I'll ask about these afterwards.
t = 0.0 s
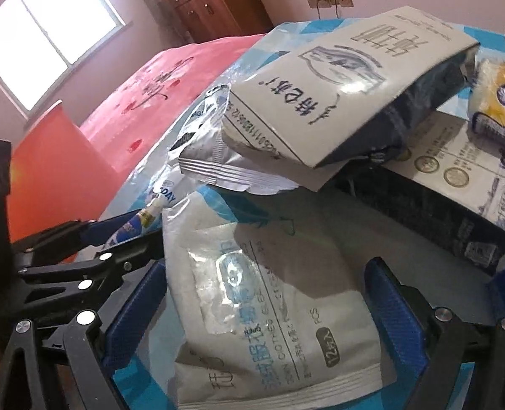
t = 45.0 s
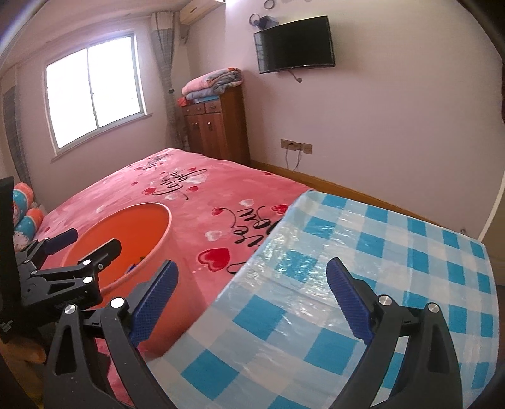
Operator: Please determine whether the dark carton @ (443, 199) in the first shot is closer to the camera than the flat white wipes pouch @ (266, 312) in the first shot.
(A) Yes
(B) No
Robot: A
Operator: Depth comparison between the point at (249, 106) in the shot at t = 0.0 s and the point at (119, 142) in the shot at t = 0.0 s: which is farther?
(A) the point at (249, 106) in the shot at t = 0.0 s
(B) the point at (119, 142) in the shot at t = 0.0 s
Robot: B
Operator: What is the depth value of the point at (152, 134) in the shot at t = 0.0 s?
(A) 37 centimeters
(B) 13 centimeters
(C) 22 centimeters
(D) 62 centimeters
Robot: D
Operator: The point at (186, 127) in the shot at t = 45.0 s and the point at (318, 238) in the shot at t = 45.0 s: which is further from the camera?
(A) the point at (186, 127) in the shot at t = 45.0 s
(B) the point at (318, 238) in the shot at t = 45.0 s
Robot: A
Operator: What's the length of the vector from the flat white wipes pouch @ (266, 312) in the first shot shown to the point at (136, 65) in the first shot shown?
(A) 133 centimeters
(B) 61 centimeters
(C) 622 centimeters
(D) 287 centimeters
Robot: D
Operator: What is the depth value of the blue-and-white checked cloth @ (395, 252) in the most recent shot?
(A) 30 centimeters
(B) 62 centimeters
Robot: A
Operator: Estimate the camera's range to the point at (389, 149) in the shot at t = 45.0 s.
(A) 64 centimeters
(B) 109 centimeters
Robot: B
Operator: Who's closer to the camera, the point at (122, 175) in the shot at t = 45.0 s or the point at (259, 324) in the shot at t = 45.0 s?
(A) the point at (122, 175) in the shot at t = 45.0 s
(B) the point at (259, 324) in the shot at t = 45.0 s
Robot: B
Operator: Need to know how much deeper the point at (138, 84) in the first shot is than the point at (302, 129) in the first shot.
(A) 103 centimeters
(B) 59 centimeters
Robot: A
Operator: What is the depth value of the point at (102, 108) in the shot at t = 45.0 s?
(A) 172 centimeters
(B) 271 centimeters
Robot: A
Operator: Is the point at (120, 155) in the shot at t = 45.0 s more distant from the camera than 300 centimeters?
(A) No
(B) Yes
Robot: A
